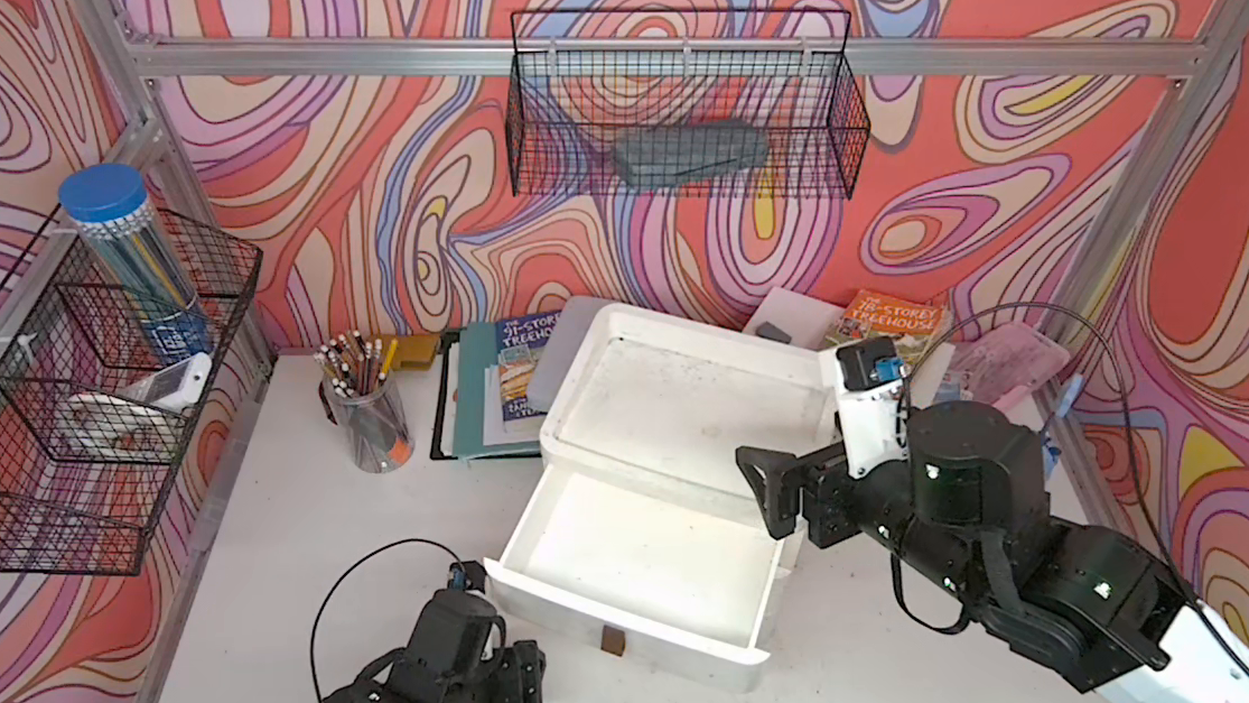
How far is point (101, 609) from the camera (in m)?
0.89
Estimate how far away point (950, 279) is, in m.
1.18
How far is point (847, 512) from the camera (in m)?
0.58
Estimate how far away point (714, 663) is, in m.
0.69
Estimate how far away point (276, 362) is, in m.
1.22
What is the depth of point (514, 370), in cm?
113.2
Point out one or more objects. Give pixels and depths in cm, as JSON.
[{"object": "blue lid pencil tube", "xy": [109, 202], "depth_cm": 70.2}, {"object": "pencil cup", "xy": [355, 368], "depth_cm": 100.3}, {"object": "white object in basket", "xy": [166, 389], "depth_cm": 74.1}]
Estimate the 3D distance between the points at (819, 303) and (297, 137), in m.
0.72
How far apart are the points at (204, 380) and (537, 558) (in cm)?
35.0
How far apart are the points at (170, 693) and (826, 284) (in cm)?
97.1
